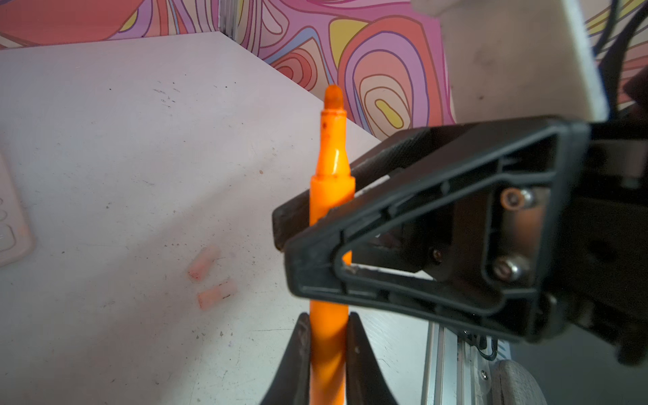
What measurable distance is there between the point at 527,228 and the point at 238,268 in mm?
262

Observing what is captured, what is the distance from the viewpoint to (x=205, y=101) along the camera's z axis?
1.369 ft

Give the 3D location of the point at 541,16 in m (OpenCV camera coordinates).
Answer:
(0.067, -0.053, 0.070)

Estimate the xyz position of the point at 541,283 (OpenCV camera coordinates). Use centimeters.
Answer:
(6.8, 2.5, 7.2)

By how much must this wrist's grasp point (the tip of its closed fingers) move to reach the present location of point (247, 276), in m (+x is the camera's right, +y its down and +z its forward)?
(-0.090, 0.033, 0.167)

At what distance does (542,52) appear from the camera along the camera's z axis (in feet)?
0.243

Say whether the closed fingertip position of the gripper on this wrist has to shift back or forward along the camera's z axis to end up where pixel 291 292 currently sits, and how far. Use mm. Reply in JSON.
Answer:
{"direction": "back", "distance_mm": 30}

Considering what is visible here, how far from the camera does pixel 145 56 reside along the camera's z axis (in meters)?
0.432

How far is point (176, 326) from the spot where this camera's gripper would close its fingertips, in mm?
192

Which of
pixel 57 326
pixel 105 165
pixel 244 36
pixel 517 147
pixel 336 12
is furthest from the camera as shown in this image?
pixel 244 36

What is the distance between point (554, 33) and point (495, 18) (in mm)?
18

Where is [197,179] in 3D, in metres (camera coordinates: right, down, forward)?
(-0.178, -0.025, 0.314)

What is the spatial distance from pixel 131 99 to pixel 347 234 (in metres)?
0.455

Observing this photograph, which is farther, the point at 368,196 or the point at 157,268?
the point at 157,268

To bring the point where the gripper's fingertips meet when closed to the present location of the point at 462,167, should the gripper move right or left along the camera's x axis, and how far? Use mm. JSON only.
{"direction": "right", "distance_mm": 38}

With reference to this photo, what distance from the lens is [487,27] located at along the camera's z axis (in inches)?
3.20

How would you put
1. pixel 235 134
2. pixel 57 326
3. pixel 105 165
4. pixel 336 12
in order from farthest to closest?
1. pixel 336 12
2. pixel 235 134
3. pixel 105 165
4. pixel 57 326

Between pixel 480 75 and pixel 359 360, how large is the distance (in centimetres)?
10.8

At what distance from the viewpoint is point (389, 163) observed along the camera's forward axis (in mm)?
96

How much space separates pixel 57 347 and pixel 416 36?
0.673 meters

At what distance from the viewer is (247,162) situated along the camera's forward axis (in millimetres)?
367

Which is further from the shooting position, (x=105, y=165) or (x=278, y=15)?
(x=278, y=15)

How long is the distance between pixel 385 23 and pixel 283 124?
0.312m

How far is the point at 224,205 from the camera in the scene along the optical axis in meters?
0.304

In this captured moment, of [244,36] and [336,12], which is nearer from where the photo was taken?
[336,12]

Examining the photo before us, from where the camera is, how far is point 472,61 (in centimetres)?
9.2

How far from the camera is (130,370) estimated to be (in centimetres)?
18.4
